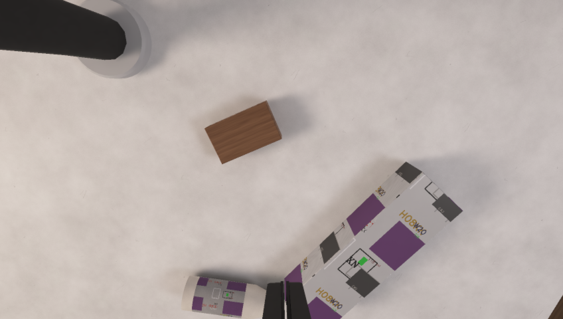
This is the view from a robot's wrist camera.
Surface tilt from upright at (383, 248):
90°
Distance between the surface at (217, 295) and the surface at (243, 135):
9 in
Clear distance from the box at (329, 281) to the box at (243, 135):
6 in
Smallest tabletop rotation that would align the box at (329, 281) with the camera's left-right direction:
48°
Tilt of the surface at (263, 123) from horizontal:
0°
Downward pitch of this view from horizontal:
76°
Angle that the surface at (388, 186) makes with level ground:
90°
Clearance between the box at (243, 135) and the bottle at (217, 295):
7 in
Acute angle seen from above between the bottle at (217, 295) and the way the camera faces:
80°
